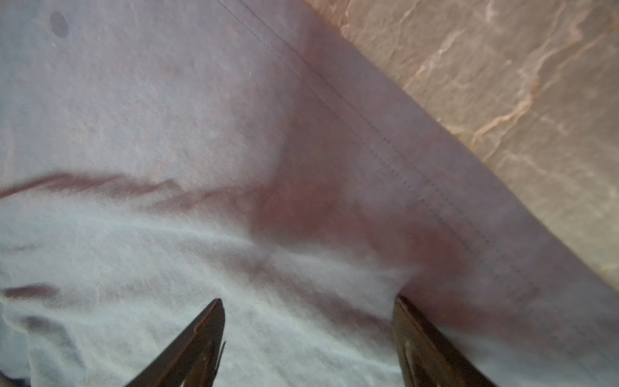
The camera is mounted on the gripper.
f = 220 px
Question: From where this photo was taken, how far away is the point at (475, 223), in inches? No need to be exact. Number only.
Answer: 3

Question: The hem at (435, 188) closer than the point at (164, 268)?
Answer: yes

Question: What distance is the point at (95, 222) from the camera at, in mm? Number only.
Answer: 160

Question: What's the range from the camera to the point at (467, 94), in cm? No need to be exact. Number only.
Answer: 8

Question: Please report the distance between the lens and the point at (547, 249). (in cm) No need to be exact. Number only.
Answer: 8

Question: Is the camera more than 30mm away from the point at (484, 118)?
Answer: yes

